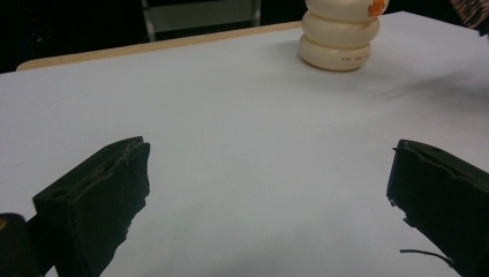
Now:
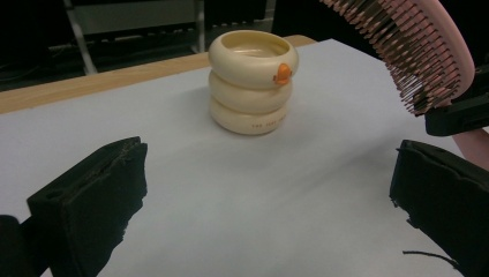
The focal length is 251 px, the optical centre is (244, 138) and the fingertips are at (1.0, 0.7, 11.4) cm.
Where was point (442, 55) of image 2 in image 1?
out of view
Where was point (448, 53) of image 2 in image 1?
out of view
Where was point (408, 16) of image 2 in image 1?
out of view
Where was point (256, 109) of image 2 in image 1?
[347, 42]
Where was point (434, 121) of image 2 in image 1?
out of view
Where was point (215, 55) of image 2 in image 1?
out of view
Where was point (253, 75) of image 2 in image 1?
[349, 6]
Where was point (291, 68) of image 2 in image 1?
[384, 2]
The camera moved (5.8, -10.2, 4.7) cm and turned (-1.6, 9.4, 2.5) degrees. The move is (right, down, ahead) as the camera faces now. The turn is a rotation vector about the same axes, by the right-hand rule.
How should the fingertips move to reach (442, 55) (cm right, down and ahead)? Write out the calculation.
Same point in image 1: out of view, so can't triangulate
Depth by eye ~ 14.2 cm
Right of the camera = (x - centre x) * depth / focal length = (442 - 244) * 14.2 / 251 = 11.2 cm
Down from the camera = (y - centre y) * depth / focal length = (55 - 138) * 14.2 / 251 = -4.7 cm
Offset = (right, down, depth) - fingertips = (11.2, -4.7, 14.2) - (1.0, 0.7, 11.4) = (10.2, -5.4, 2.8) cm
Between the fingers? no
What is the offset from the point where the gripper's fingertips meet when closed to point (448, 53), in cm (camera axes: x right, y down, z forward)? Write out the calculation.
Same point in image 1: out of view, so can't triangulate
Depth by eye ~ 14.0 cm
Right of the camera = (x - centre x) * depth / focal length = (448 - 244) * 14.0 / 251 = 11.4 cm
Down from the camera = (y - centre y) * depth / focal length = (53 - 138) * 14.0 / 251 = -4.7 cm
Offset = (right, down, depth) - fingertips = (11.4, -4.7, 14.0) - (1.0, 0.7, 11.4) = (10.4, -5.4, 2.6) cm
Between the fingers? no
